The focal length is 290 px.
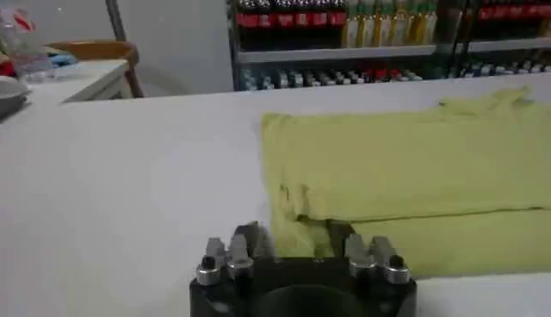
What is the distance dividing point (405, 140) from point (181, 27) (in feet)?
5.302

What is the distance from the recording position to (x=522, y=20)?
1301 mm

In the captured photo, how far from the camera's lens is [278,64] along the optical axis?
4.679 feet

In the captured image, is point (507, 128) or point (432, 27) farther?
point (432, 27)

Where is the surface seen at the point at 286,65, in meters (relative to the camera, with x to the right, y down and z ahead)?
(0.049, -0.483, 1.430)

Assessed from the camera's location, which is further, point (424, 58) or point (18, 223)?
point (424, 58)

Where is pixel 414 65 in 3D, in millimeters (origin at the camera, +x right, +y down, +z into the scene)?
(714, -496, 1460)

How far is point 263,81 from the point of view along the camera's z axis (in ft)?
4.467

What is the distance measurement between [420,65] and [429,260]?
4.859 feet

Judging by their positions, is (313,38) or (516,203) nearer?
(516,203)

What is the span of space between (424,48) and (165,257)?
1416mm

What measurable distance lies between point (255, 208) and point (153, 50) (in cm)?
171.7

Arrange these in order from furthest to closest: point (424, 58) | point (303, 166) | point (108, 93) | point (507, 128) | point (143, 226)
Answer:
point (424, 58) → point (108, 93) → point (507, 128) → point (303, 166) → point (143, 226)

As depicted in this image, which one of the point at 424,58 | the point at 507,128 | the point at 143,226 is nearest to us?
the point at 143,226

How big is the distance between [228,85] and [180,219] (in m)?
1.658

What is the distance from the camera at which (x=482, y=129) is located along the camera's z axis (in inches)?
14.89

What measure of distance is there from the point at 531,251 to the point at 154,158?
1.192ft

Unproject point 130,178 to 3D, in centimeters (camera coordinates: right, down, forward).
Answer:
(-15.6, 1.8, 30.3)

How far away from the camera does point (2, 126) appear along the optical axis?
1.417ft

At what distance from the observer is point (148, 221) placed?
9.65 inches

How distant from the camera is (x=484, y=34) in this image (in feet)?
4.313

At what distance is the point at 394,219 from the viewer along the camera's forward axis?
0.790 feet

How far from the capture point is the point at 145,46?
164.5 centimetres
